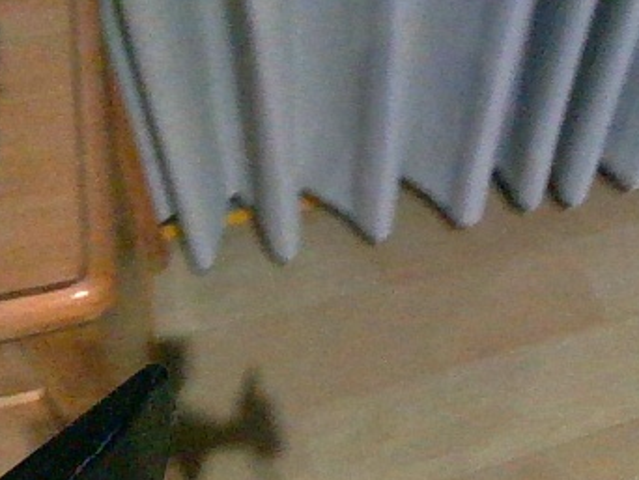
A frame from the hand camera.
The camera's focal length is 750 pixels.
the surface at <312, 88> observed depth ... 82.4 centimetres
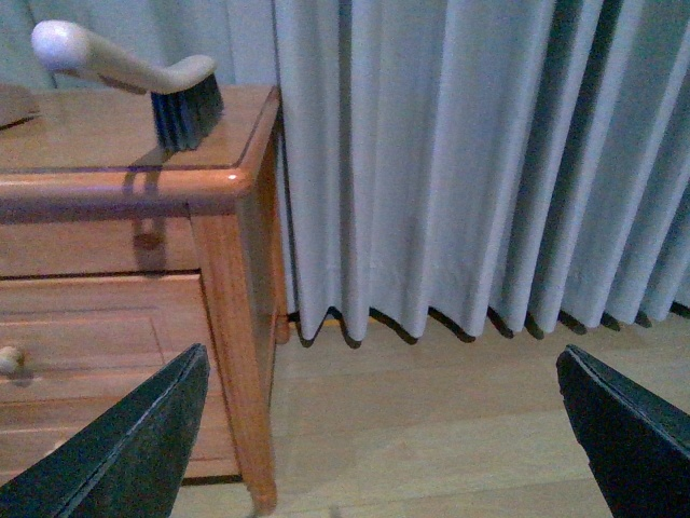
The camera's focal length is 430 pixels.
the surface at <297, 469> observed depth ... 69.0 centimetres
